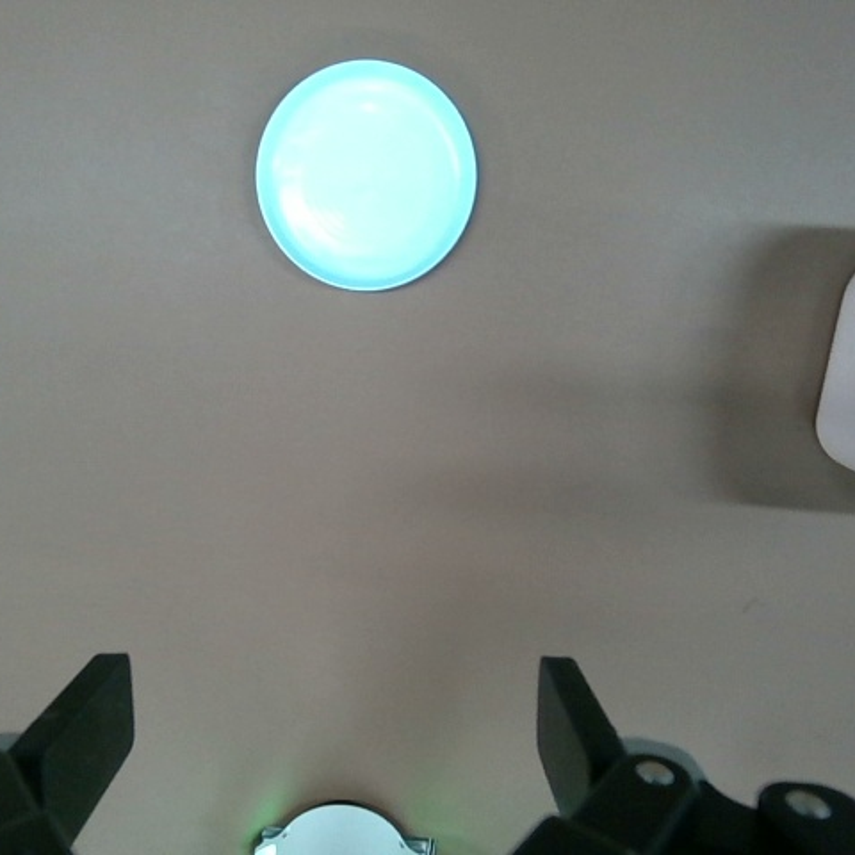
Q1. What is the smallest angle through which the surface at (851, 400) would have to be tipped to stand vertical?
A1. 7°.

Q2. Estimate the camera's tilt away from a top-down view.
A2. 12°.

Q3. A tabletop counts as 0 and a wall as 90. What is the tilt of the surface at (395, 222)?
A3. 2°.

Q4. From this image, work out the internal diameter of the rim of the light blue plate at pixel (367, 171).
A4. 169 millimeters.

